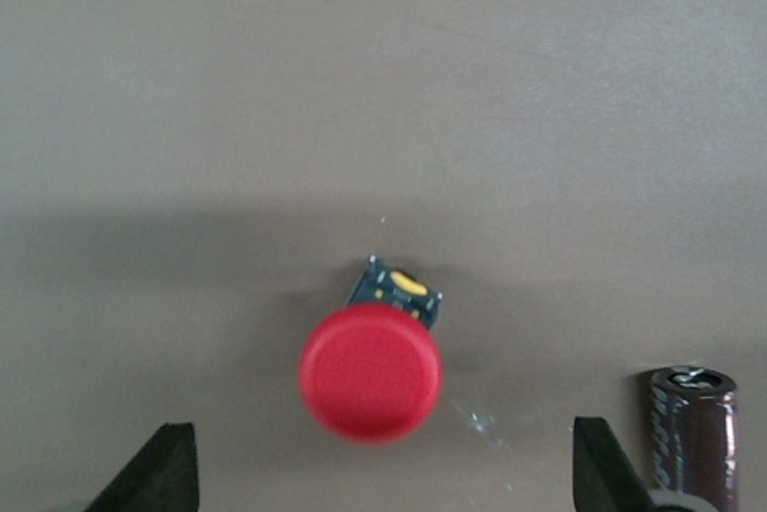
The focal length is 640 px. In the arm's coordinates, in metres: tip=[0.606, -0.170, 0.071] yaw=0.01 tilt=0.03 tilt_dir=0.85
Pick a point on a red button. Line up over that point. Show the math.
Red button: at (369, 371)
Spot straight below the gripper: (390, 410)
Error right in the picture ≈ -0.006 m
Error up in the picture ≈ 0.012 m
Picture right, in the arm's axes = (cos(yaw), sin(yaw)) = (cos(0.01), sin(0.01)) = (1.000, 0.010)
Picture up, in the arm's axes = (-sin(yaw), cos(yaw)) = (-0.010, 1.000)
Move = error right × picture right + error up × picture up = -0.006 × (1.000, 0.010) + 0.012 × (-0.010, 1.000) = (-0.006, 0.012) m
Target = tip + move = (0.606, -0.170) + (-0.006, 0.012) = (0.600, -0.158) m
Distance to move = √((-0.006)² + 0.012²) = 0.013 m
Lined up before moving (within 0.02 m)? 0.013 < 0.02, so yes
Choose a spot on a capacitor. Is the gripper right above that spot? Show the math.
Capacitor: at (693, 433)
Spot straight below the gripper: (390, 410)
Error right in the picture ≈ 0.109 m
Error up in the picture ≈ -0.033 m
Picture right, in the arm's axes = (cos(yaw), sin(yaw)) = (cos(0.01), sin(0.01)) = (1.000, 0.010)
Picture up, in the arm's axes = (-sin(yaw), cos(yaw)) = (-0.010, 1.000)
Move = error right × picture right + error up × picture up = 0.109 × (1.000, 0.010) + (-0.033) × (-0.010, 1.000) = (0.109, -0.032) m
Target = tip + move = (0.606, -0.170) + (0.109, -0.032) = (0.715, -0.202) m
Distance to move = √(0.109² + (-0.032)²) = 0.114 m
Lined up (within 0.02 m)? 0.114 ≥ 0.02, so no
